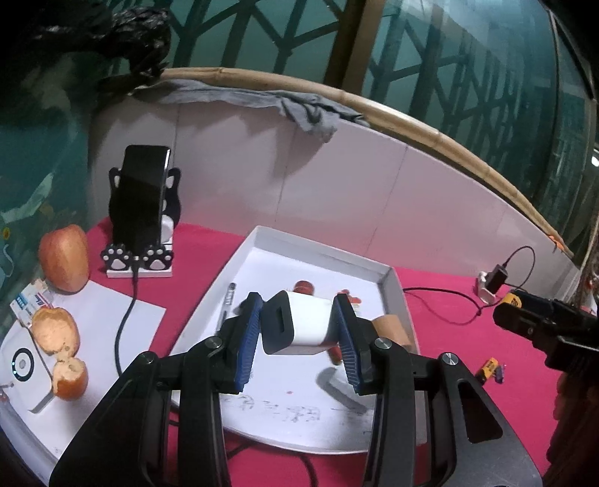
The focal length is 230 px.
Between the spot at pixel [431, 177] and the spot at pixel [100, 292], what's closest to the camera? spot at pixel [100, 292]
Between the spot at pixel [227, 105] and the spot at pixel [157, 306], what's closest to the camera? spot at pixel [157, 306]
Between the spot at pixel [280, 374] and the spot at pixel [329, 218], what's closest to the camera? spot at pixel [280, 374]
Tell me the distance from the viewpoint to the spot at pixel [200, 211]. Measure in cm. 38.6
